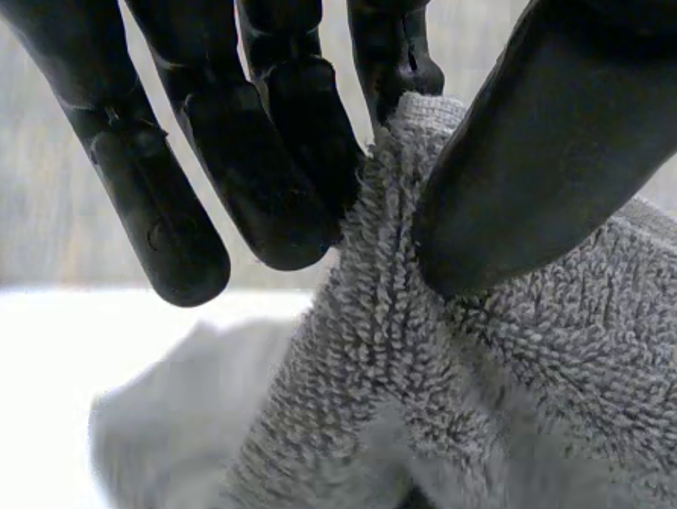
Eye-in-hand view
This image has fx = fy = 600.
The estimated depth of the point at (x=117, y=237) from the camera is 610 millimeters.
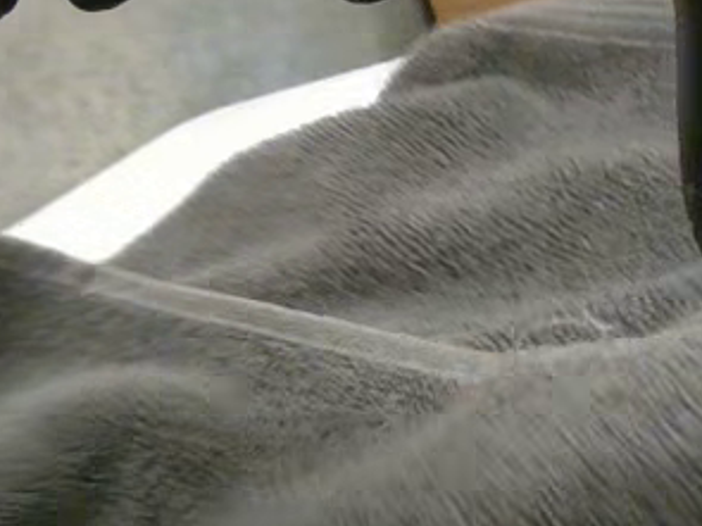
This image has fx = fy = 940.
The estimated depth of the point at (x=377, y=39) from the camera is 1233 millimeters.
